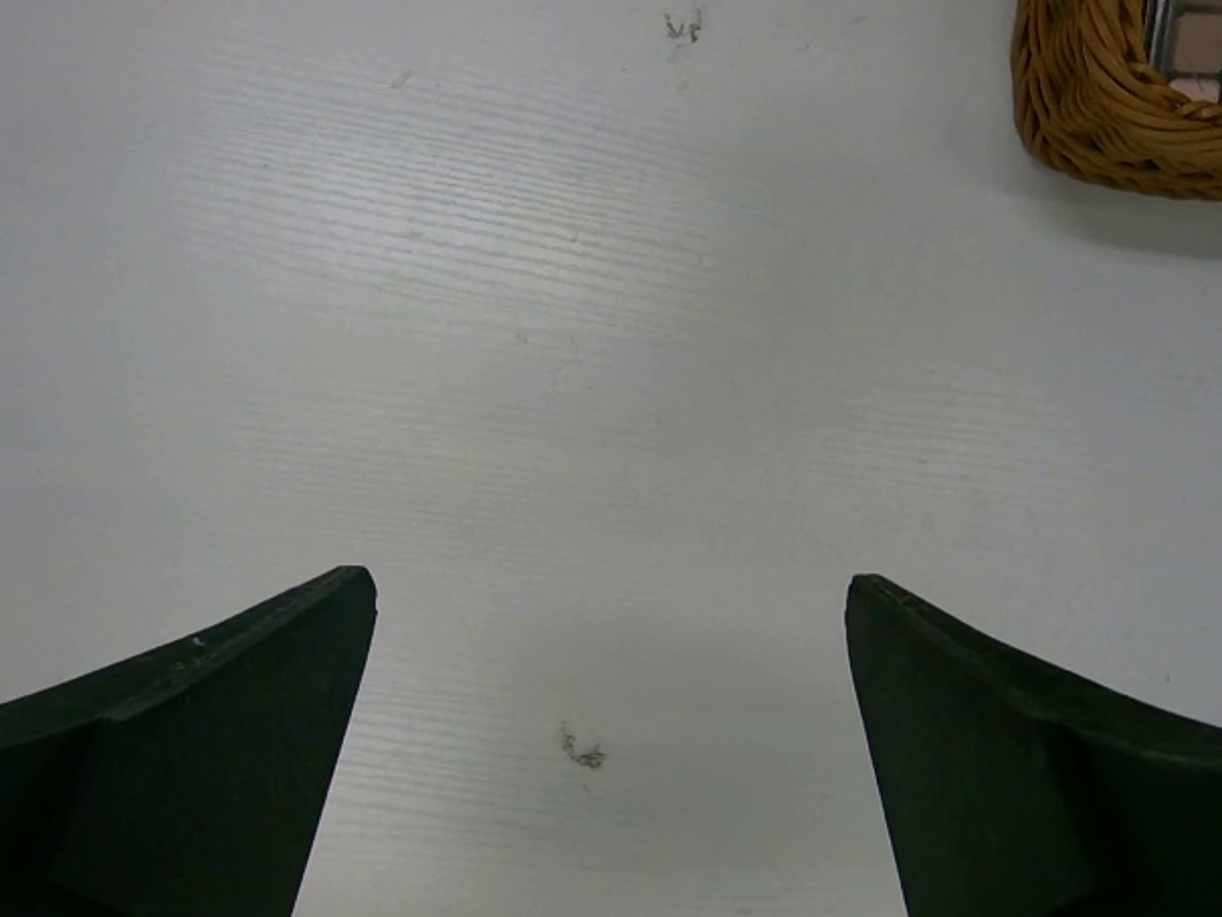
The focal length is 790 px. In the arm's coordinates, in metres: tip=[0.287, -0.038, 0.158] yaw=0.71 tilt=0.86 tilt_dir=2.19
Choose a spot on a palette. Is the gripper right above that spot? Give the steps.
Palette: at (1218, 51)
Spot straight below the gripper: (578, 533)
Error right in the image: about 0.218 m
Error up in the image: about 0.169 m
Image right, in the arm's axes = (cos(yaw), sin(yaw)) = (cos(0.71), sin(0.71)) = (0.758, 0.652)
Image up, in the arm's axes = (-sin(yaw), cos(yaw)) = (-0.652, 0.758)
Move = error right * image right + error up * image up = 0.218 * (0.758, 0.652) + 0.169 * (-0.652, 0.758) = (0.055, 0.270) m
New position = tip + move = (0.287, -0.038) + (0.055, 0.270) = (0.342, 0.232) m
Length of the move = sqrt(0.055^2 + 0.270^2) = 0.276 m
Lined up (within 0.02 m)? 0.276 >= 0.02, so no
